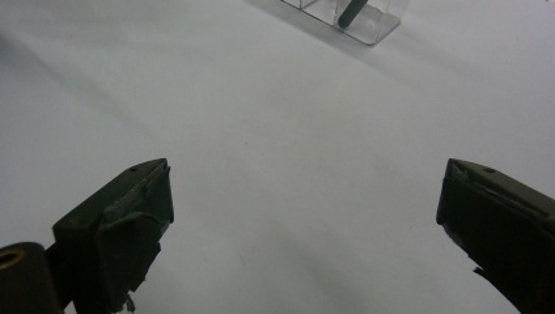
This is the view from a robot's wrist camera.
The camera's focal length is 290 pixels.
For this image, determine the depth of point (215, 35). 10.4 inches
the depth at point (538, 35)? 10.6 inches
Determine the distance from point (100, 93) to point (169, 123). 2.7 inches
